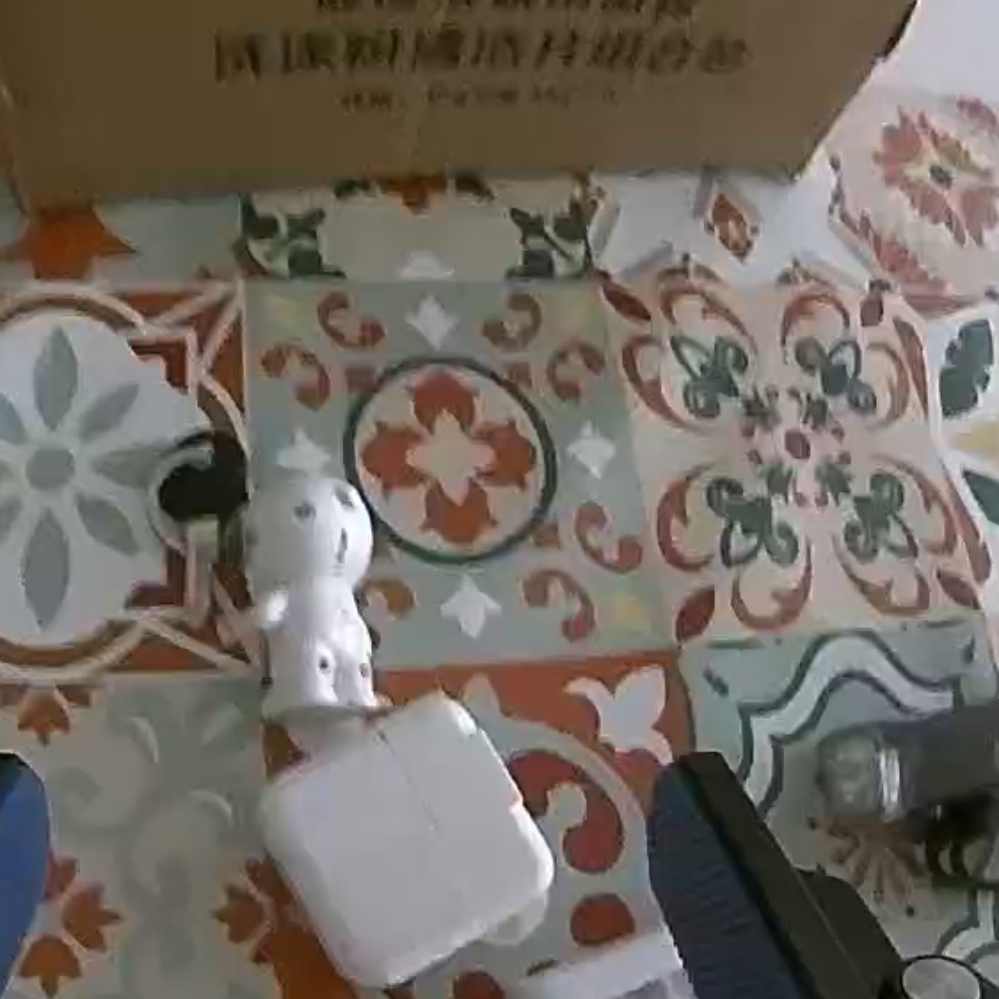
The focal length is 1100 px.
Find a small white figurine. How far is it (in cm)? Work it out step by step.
Pixel: (304, 530)
Endpoints: (305, 479), (318, 719)
Span in pixels = √((318 − 305)² + (719 − 479)²) = 240 px
Actual span ≈ 4.7 cm
Depth = focal length × actual span / span in pixels = 1100 × 4.7 / 240 = 21.5 cm
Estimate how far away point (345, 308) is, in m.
0.268
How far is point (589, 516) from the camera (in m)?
0.249
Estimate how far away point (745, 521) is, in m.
0.252
